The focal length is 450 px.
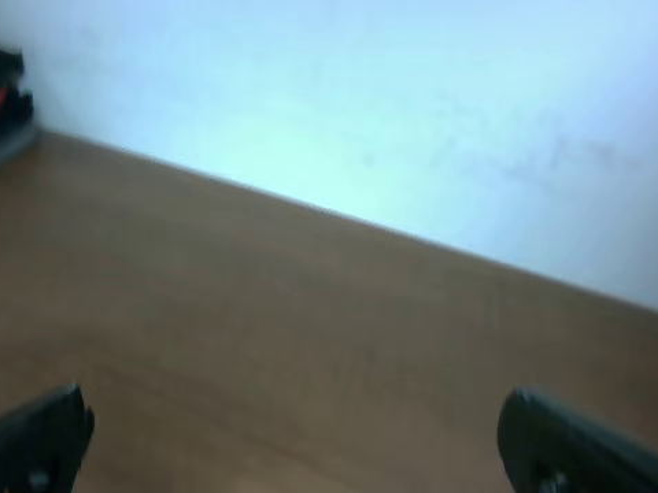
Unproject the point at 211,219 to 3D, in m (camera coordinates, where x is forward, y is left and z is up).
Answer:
(0.604, 0.163, 0.037)

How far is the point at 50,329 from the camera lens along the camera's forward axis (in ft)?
1.29

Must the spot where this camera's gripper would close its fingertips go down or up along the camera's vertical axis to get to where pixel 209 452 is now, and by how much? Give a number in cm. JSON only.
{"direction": "down", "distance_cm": 12.3}

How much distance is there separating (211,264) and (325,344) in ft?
0.56

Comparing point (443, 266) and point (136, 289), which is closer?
point (136, 289)

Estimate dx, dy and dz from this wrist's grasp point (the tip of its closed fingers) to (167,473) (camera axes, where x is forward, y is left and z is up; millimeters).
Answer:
(218, 109, -130)

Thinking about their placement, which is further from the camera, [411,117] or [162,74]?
[162,74]

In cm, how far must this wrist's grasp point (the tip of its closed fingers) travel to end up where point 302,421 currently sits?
30.1

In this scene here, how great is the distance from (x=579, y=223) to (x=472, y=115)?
0.680ft

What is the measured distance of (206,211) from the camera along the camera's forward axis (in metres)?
0.62

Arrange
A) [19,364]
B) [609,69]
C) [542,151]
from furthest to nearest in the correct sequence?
[542,151]
[609,69]
[19,364]

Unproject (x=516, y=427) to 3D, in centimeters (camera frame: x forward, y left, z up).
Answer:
(9.2, -3.7, -3.6)

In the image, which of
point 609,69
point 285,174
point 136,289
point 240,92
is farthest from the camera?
point 285,174

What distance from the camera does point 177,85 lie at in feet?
2.15

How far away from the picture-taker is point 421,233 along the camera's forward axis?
680mm

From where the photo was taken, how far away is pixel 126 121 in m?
0.70

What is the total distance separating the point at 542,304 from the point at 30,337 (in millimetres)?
587

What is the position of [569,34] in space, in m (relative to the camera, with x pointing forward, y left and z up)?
(0.517, -0.269, 0.238)

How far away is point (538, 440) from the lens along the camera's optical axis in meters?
0.08

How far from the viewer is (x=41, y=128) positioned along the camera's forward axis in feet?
2.43

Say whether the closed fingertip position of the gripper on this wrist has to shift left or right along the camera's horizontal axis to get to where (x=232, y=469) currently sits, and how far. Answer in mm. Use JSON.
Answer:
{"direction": "left", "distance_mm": 65}

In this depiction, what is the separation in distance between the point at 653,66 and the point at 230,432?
580 mm

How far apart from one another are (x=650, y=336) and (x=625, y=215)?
15.4 cm

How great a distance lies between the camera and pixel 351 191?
2.210 feet

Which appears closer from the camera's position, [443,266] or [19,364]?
[19,364]

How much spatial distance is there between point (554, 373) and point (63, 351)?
1.609ft

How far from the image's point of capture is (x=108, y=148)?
724 mm
